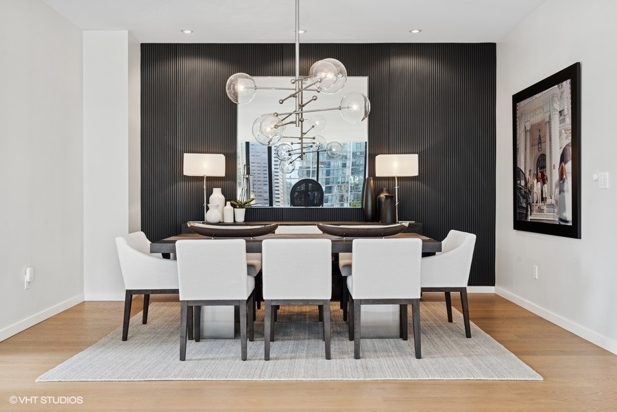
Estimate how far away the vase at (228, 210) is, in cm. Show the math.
Opposite edges: (228, 201), (228, 223)
True size ≈ 23.5 cm
Apparent size = 223 - 201 = 22 px
Focal length ≈ 570 px
Depth = focal length · true size / apparent size = 570 · 23.5 / 22 = 608.9 cm
